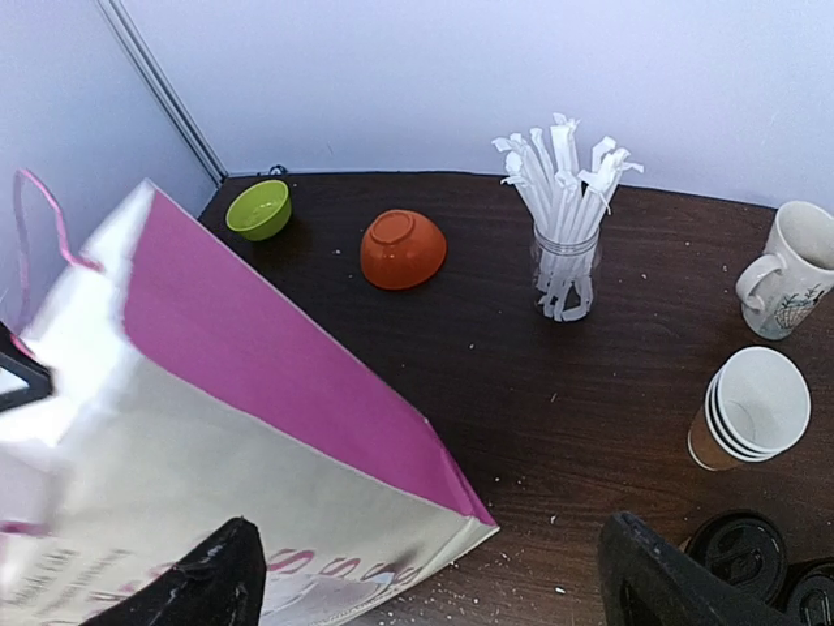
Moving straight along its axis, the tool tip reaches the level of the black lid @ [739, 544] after 0.079 metres.
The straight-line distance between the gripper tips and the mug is 0.423 metres.
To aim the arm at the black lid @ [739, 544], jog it 0.222 metres right and 0.155 metres down.
